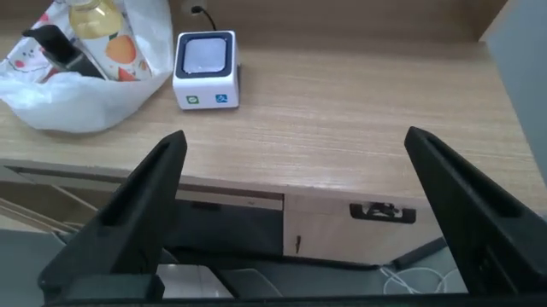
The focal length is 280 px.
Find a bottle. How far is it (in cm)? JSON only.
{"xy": [99, 24], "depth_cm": 35.4}
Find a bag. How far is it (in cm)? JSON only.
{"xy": [74, 103], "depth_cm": 38.3}
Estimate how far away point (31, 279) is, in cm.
97.9
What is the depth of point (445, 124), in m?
0.441
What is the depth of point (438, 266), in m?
1.023
